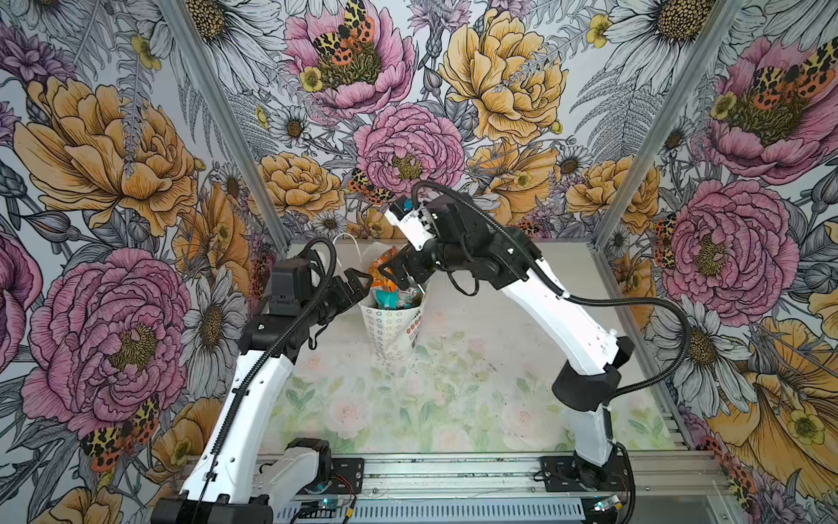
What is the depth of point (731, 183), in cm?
73.7
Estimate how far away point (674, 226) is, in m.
0.909
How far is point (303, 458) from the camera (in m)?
0.611
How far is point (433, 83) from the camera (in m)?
0.863
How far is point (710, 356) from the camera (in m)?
0.798
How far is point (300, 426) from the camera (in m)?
0.826
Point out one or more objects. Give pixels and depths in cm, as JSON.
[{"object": "white vented cable duct", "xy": [534, 511], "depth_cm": 71.8}, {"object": "aluminium front rail", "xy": [386, 476], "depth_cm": 76.9}]
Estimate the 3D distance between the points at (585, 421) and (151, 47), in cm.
110.7
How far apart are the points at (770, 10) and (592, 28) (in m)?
0.319
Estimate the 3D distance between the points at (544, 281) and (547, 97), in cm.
67.0
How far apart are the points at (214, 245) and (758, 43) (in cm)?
132.4
